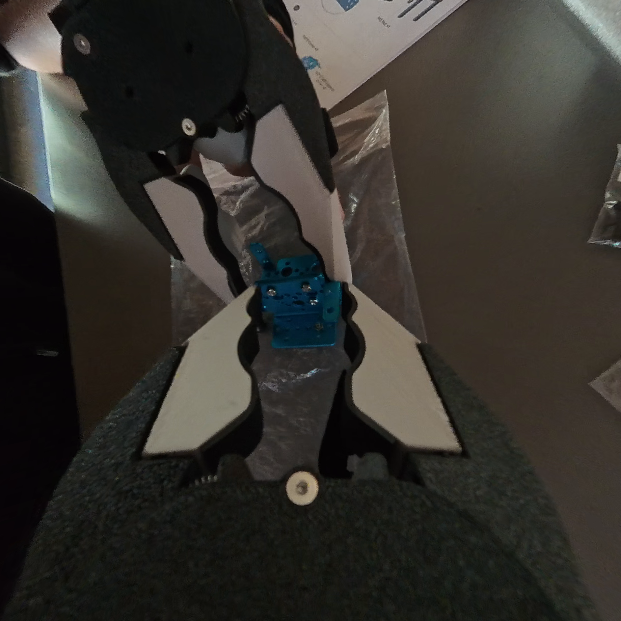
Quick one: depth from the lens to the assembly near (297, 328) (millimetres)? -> 170 mm.
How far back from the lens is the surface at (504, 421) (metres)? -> 0.145 m.
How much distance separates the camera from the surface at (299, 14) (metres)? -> 0.228 m.
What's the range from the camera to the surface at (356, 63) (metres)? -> 0.207 m.
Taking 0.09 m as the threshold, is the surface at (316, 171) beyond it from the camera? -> Yes.
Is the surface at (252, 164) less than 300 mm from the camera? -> Yes.
